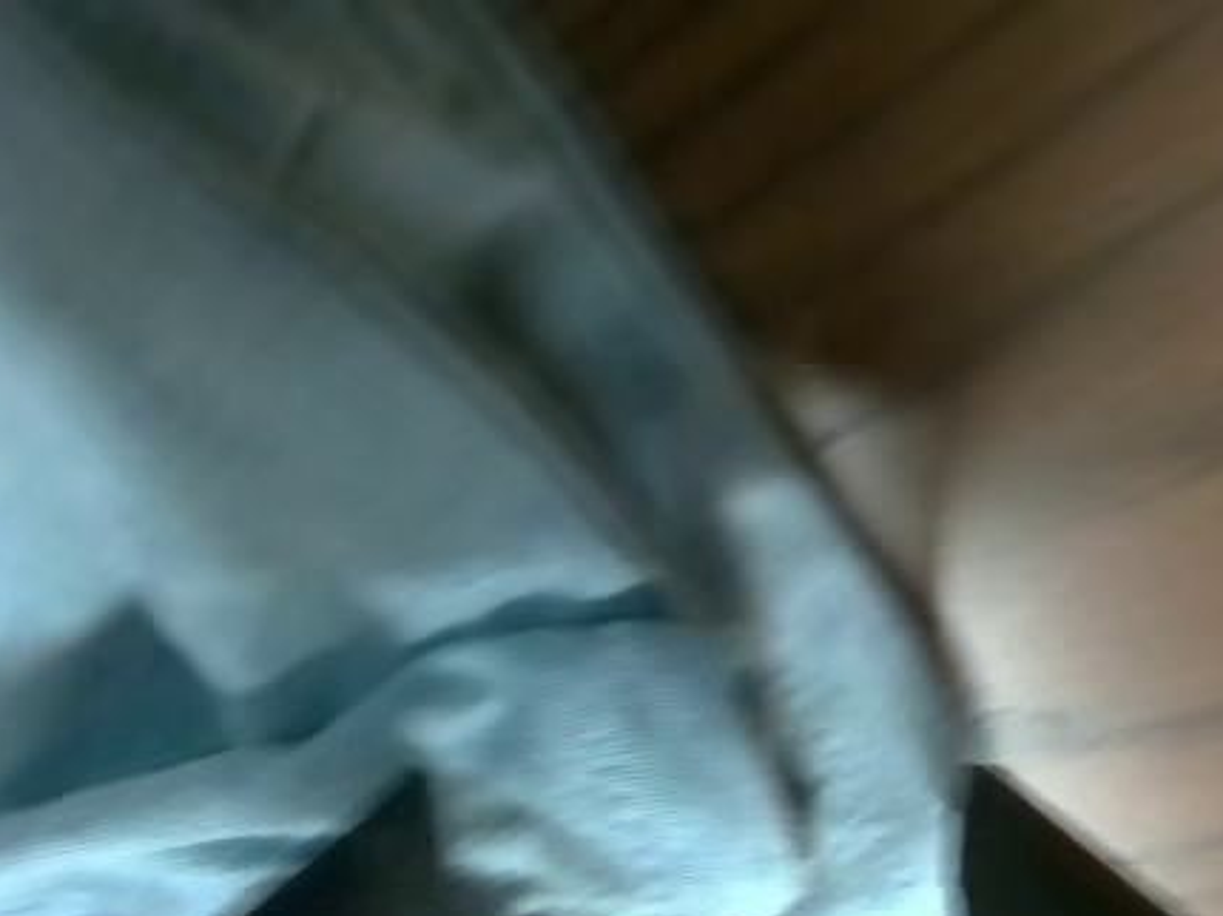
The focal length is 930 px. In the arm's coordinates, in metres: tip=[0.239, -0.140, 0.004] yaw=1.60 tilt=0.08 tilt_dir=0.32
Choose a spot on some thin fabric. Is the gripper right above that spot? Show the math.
Thin fabric: pixel (311, 507)
Where the gripper would land: (688, 787)
Offset right in the image ~ -0.036 m
Offset up in the image ~ 0.034 m
Image right, in the arm's axes = (cos(yaw), sin(yaw)) = (cos(1.60), sin(1.60)) = (-0.029, 1.000)
Image up, in the arm's axes = (-sin(yaw), cos(yaw)) = (-1.000, -0.029)
Move = offset right * image right + offset up * image up = -0.036 * (-0.029, 1.000) + 0.034 * (-1.000, -0.029) = (-0.033, -0.037) m
Target = tip + move = (0.239, -0.140) + (-0.033, -0.037) = (0.206, -0.177) m
Length of the move = sqrt((-0.033)**2 + (-0.037)**2) = 0.050 m
Lined up (within 0.02 m)? 0.050 >= 0.02, so no
